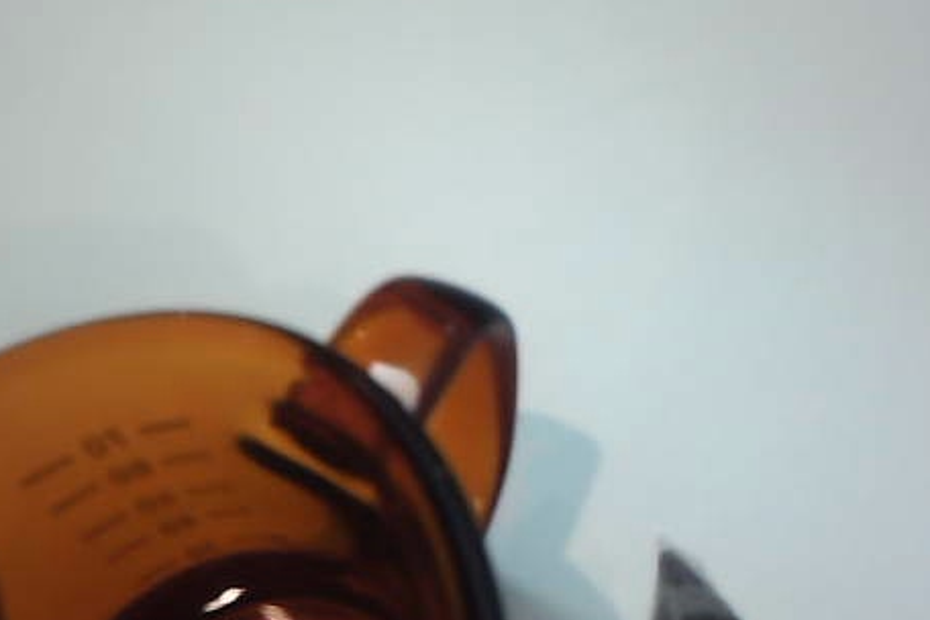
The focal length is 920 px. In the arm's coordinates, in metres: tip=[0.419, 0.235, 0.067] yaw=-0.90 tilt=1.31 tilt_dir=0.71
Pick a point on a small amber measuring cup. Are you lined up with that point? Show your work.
Small amber measuring cup: pixel (160, 498)
Spot straight below the gripper: (327, 570)
Offset right in the image ~ -0.016 m
Offset up in the image ~ 0.004 m
Image right, in the arm's axes = (cos(yaw), sin(yaw)) = (cos(-0.90), sin(-0.90)) = (0.622, -0.783)
Image up, in the arm's axes = (-sin(yaw), cos(yaw)) = (0.783, 0.622)
Move = offset right * image right + offset up * image up = -0.016 * (0.622, -0.783) + 0.004 * (0.783, 0.622) = (-0.007, 0.015) m
New position = tip + move = (0.419, 0.235) + (-0.007, 0.015) = (0.412, 0.250) m
Length of the move = sqrt((-0.007)**2 + 0.015**2) = 0.017 m
Lined up (within 0.02 m)? 0.017 < 0.02, so yes
